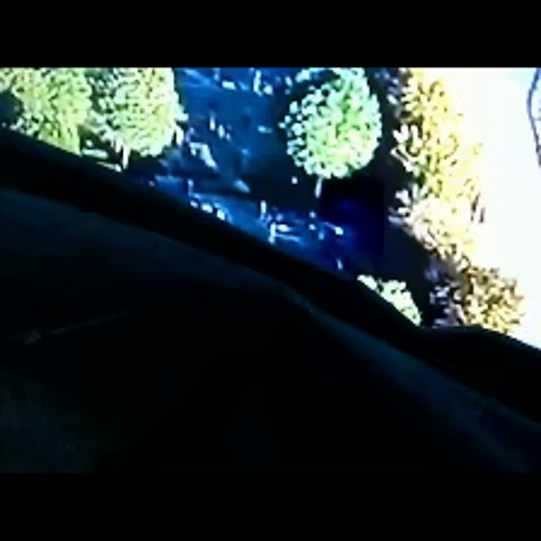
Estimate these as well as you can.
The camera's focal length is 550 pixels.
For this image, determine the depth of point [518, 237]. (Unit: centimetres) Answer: 16.9 centimeters
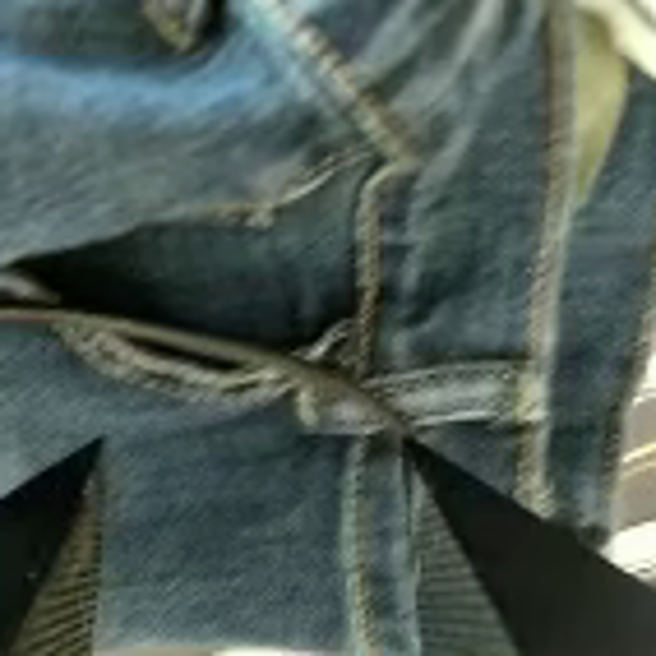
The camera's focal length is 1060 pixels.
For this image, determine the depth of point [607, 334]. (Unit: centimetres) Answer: 21.7 centimeters
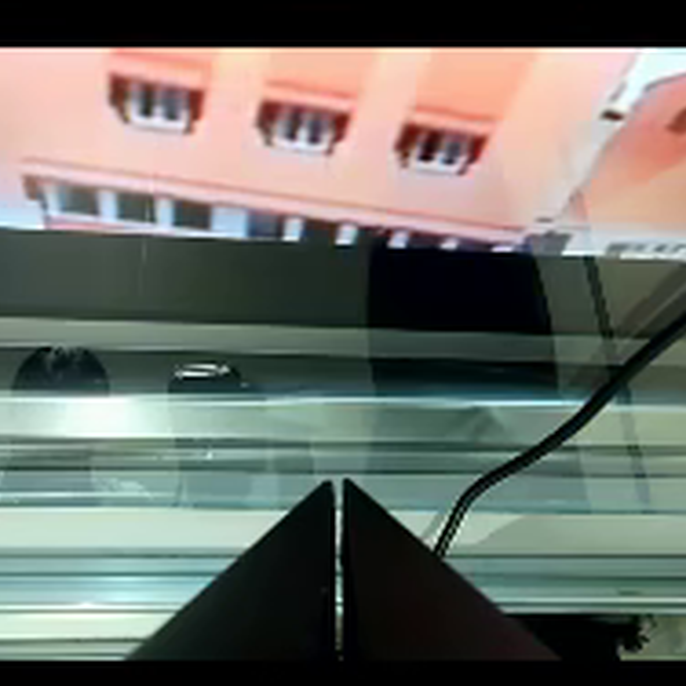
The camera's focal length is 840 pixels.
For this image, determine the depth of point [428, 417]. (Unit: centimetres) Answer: 37.7 centimeters
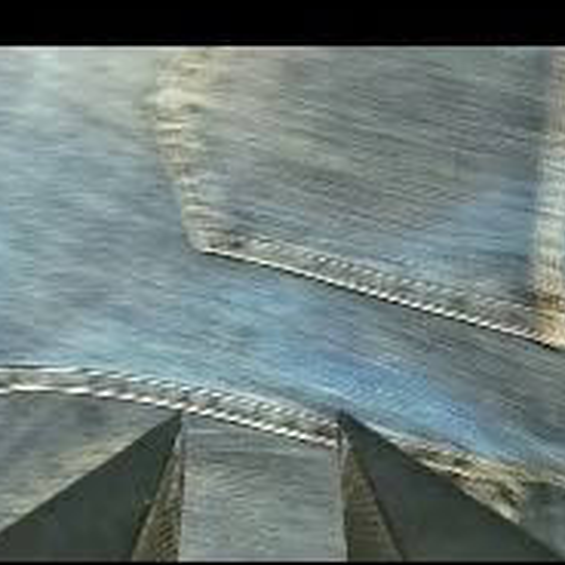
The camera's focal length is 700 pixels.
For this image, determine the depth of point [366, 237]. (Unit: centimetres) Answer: 30.2 centimeters
